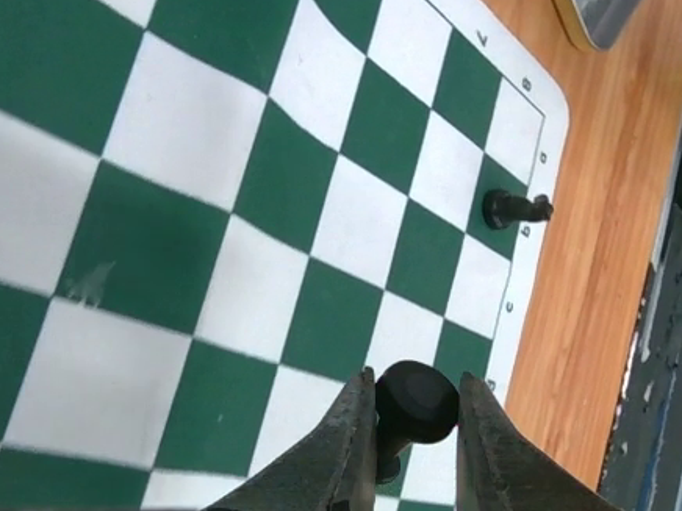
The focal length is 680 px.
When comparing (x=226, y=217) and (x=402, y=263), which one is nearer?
(x=226, y=217)

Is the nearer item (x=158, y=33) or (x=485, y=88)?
(x=158, y=33)

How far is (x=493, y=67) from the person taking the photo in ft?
0.964

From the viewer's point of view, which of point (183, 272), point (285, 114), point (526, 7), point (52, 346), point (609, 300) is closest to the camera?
point (52, 346)

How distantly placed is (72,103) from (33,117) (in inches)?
0.40

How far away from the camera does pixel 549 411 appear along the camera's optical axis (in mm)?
335

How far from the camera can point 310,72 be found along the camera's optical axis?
22.6cm

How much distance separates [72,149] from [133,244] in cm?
2.8

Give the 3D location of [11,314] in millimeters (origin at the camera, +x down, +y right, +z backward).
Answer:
(14, -77, -169)

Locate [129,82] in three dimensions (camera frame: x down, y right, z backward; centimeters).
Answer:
(-4.5, -5.4, -18.8)

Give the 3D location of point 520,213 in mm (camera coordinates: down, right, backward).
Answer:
(-18, 76, -281)

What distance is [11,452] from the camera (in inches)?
6.62

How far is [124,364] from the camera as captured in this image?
0.187 meters

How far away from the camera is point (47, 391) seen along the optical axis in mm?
174

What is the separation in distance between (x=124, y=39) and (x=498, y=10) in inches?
6.84

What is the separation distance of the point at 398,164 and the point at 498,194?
5.9 cm

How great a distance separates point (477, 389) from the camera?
126 millimetres

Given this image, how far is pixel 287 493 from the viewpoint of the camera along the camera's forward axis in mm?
82

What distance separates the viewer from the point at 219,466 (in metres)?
0.206

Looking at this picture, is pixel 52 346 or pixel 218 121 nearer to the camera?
pixel 52 346

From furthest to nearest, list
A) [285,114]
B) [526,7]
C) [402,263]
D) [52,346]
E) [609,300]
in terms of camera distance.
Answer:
1. [609,300]
2. [526,7]
3. [402,263]
4. [285,114]
5. [52,346]

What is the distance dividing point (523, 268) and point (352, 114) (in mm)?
122

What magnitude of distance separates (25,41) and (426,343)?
16.7cm
